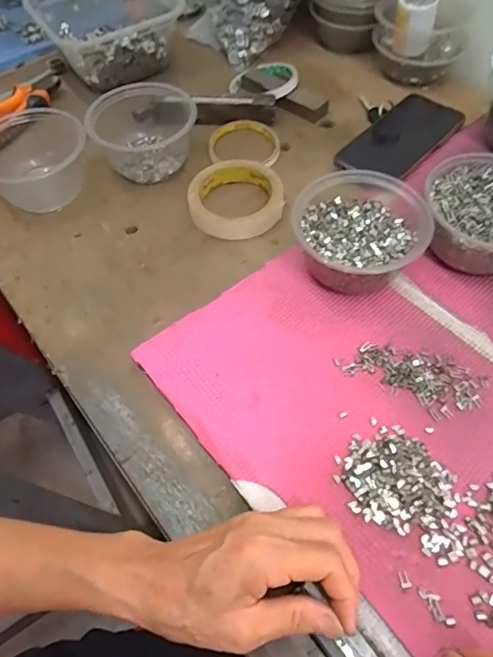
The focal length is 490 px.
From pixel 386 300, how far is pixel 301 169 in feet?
0.70

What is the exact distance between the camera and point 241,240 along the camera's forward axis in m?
0.50

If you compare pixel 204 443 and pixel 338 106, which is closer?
pixel 204 443

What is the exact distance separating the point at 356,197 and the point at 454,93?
30.0cm

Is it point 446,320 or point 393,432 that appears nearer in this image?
point 393,432

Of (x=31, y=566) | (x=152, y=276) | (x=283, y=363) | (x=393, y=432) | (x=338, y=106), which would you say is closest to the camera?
(x=31, y=566)

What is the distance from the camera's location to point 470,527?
33.3 centimetres

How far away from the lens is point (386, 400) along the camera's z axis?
0.39m

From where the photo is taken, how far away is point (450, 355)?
406 millimetres

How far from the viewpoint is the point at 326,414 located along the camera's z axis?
382 mm

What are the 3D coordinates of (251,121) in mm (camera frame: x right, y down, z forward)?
(6, -250, 590)

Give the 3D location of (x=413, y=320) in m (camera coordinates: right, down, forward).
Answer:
(0.146, -0.007, 0.428)

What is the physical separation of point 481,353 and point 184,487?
265 millimetres

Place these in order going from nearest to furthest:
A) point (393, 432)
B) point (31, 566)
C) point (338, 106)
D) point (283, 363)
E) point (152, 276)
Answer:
point (31, 566) → point (393, 432) → point (283, 363) → point (152, 276) → point (338, 106)

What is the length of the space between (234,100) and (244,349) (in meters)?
0.34

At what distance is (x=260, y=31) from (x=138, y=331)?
0.47m

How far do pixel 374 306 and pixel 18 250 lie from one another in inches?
14.17

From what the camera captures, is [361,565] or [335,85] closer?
[361,565]

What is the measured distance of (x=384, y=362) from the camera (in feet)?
1.32

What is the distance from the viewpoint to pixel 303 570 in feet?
0.89

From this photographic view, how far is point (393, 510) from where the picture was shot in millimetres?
340

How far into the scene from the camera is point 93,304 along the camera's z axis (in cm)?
46.0

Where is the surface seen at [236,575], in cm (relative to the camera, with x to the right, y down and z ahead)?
(-0.6, 13.4, 26.5)
